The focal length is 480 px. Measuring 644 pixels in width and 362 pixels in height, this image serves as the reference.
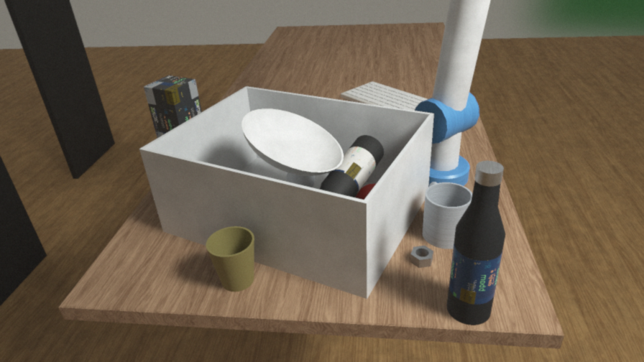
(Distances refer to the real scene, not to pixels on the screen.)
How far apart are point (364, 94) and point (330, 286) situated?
2.419ft

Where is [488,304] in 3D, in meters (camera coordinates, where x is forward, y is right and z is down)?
(0.631, 0.221, 0.163)

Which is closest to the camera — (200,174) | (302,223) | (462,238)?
(462,238)

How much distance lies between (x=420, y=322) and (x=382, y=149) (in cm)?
33.4

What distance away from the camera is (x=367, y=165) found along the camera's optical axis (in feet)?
2.716

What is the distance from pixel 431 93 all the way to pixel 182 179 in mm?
834

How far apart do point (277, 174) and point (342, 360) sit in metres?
0.949

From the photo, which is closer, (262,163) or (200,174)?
(200,174)

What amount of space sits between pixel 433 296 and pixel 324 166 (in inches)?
11.26

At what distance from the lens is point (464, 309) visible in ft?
2.085

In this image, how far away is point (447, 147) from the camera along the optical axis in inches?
35.32

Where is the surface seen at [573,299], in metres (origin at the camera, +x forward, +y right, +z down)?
(1.861, 0.982, 0.465)

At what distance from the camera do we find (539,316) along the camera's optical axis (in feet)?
2.140

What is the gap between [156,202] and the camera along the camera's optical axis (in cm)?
82.9

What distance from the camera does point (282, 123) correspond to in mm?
881

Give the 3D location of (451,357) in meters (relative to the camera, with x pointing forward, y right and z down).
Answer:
(1.668, 0.452, 0.618)

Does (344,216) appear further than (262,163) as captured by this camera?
No

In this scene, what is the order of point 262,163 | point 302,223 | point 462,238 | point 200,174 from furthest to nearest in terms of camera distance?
point 262,163
point 200,174
point 302,223
point 462,238

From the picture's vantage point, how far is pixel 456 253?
23.90 inches

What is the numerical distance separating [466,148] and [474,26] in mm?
361

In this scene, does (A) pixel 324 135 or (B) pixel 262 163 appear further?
(B) pixel 262 163

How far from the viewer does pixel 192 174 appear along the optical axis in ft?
2.439

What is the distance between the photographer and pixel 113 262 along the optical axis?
798mm
